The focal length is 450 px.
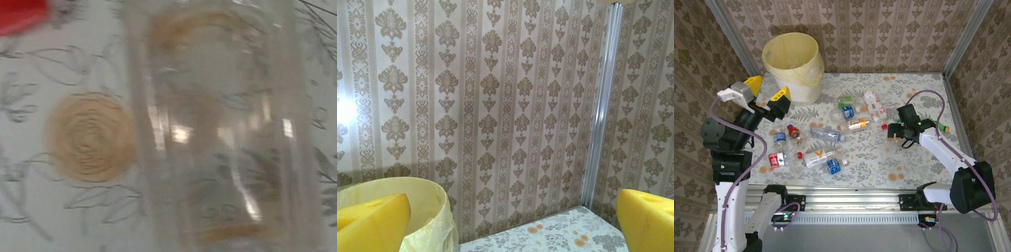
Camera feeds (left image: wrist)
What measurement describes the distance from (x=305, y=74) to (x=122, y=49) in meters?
0.079

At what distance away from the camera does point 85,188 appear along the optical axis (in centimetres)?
19.3

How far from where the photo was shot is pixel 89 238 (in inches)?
7.65

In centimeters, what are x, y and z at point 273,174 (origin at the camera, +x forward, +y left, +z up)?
(18.9, -4.5, -2.0)

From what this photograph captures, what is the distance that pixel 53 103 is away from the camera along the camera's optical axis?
7.57 inches

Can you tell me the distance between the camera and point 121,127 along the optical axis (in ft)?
0.627

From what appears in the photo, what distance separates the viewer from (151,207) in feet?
0.631

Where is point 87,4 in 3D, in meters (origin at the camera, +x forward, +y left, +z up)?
(0.189, 0.035, 0.052)

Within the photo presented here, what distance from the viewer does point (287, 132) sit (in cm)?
18.8

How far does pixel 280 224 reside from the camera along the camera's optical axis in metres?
0.190

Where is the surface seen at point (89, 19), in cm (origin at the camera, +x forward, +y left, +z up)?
(19.0, 3.4, 4.5)

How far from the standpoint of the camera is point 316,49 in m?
0.185

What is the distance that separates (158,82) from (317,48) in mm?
69

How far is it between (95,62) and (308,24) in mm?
93

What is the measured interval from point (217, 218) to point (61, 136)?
0.075m

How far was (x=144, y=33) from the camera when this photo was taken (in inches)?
7.41

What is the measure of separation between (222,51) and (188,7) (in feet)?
0.085

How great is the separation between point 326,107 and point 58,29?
0.119 m
